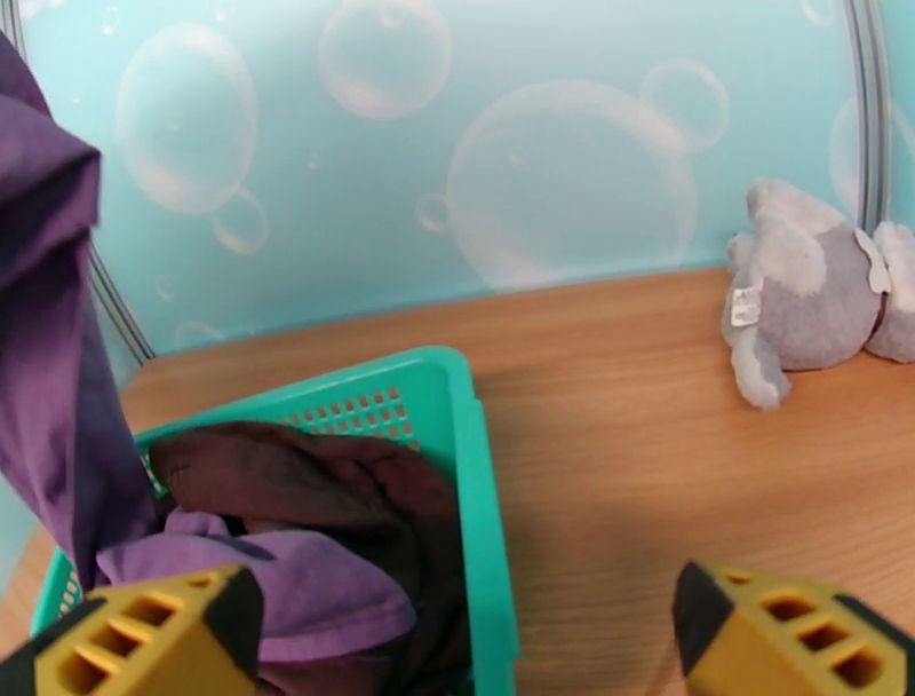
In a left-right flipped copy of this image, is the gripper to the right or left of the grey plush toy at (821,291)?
right
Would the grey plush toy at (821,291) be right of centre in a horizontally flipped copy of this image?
no
